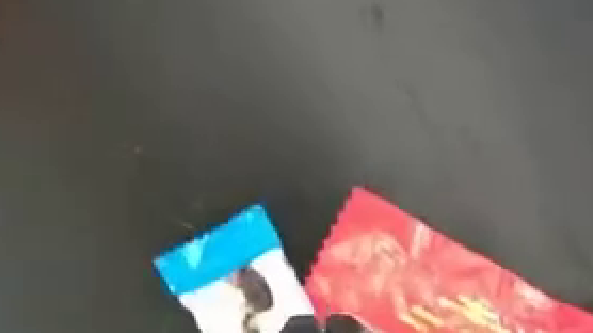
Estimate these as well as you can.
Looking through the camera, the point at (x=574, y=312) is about 18 cm away.
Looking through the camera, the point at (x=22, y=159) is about 19 cm away.
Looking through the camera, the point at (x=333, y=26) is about 19 cm away.
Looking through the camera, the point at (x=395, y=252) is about 19 cm away.
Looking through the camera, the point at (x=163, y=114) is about 19 cm away.
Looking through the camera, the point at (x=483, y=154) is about 19 cm away.
